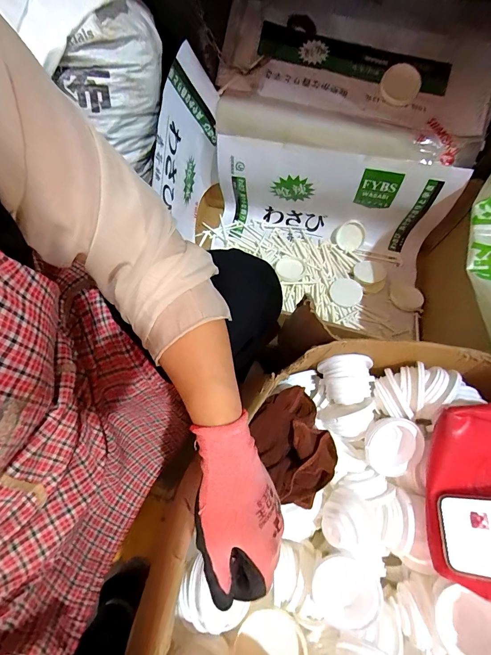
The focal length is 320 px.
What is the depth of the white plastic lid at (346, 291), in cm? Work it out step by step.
Endpoints: (328, 293), (363, 293)
Physical size ≈ 9.3 cm
Apparent size = 363 - 328 = 35 px
Distance from the camera = focal length * physical size / apparent size = 320 * 9.3 / 35 = 85.0 cm
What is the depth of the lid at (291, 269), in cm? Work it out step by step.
Endpoints: (275, 269), (304, 269)
Physical size ≈ 7.8 cm
Apparent size = 304 - 275 = 29 px
Distance from the camera = focal length * physical size / apparent size = 320 * 7.8 / 29 = 86.1 cm
